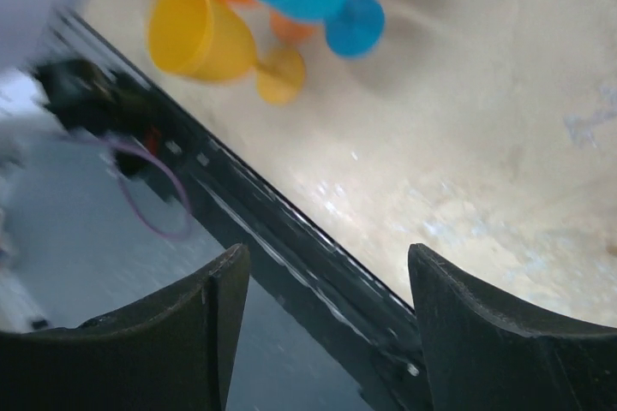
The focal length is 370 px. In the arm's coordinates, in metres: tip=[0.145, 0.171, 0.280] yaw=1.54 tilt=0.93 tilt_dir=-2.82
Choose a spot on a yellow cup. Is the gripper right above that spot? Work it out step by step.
Yellow cup: at (185, 50)
Spot straight below the gripper: (439, 214)
Error right in the image ≈ -0.227 m
Error up in the image ≈ 0.166 m
Image right, in the arm's axes = (cos(yaw), sin(yaw)) = (cos(1.54), sin(1.54)) = (0.031, 1.000)
Image up, in the arm's axes = (-sin(yaw), cos(yaw)) = (-1.000, 0.031)
Move = error right · image right + error up · image up = -0.227 · (0.031, 1.000) + 0.166 · (-1.000, 0.031) = (-0.173, -0.222) m
New position = tip + move = (0.145, 0.171) + (-0.173, -0.222) = (-0.028, -0.051) m
Length of the move = √((-0.173)² + (-0.222)²) = 0.281 m
Lined up (within 0.02 m)? 0.281 ≥ 0.02, so no
